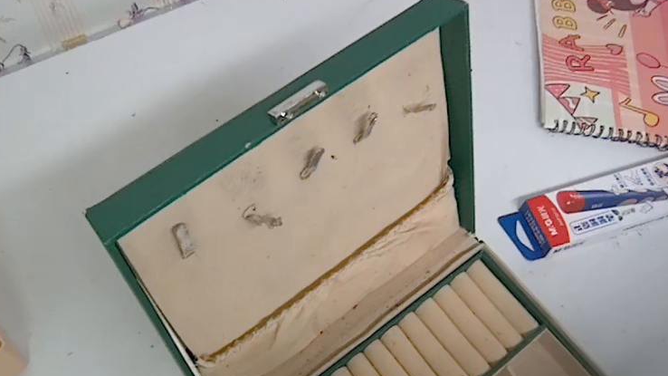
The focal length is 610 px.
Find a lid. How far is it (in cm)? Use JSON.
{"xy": [254, 212], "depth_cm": 34.4}
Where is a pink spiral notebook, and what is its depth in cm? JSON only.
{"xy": [641, 80], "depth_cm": 59.1}
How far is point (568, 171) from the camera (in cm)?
55.2
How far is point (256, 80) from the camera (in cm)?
59.1
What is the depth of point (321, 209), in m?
0.38
